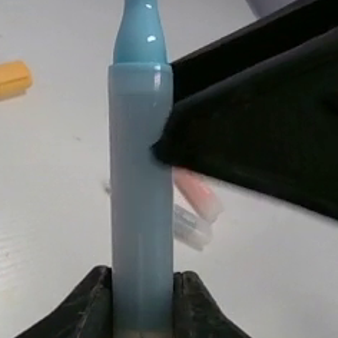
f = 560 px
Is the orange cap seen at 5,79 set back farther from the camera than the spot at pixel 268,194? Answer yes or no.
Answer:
yes
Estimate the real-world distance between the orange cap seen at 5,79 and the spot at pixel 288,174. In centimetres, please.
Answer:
Looks like 34.5 cm.
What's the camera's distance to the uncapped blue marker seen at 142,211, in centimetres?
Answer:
Roughly 12.2 cm.
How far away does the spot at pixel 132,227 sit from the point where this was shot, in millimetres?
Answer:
Roughly 122 mm from the viewpoint.
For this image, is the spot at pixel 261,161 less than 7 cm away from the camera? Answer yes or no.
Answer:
no
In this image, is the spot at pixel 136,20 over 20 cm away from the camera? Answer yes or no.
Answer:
no
